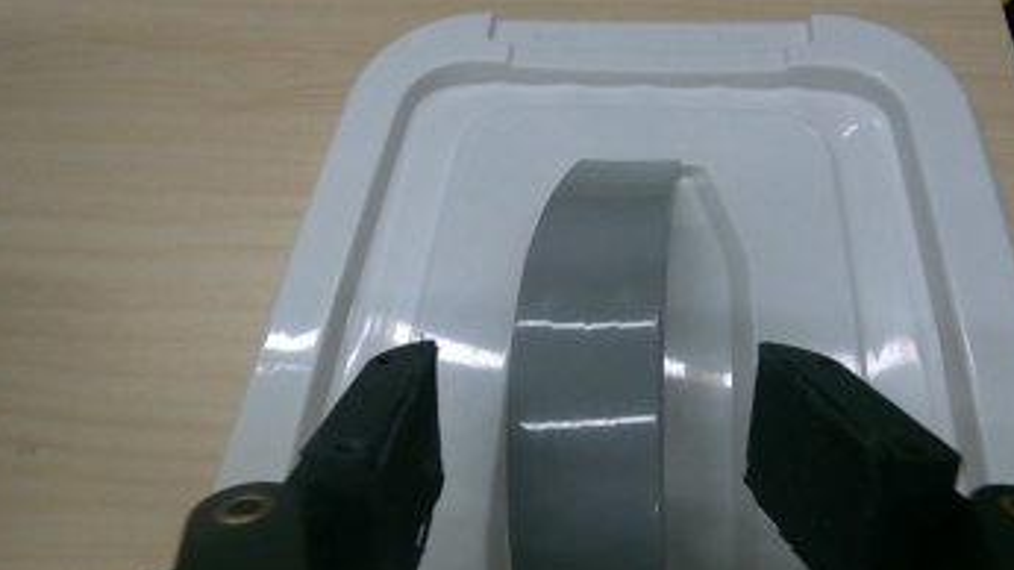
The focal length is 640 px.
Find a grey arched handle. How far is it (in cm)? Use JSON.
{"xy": [595, 392], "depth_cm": 10.3}
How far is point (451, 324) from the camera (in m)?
0.159
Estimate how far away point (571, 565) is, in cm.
9.8
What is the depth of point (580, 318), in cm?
10.9
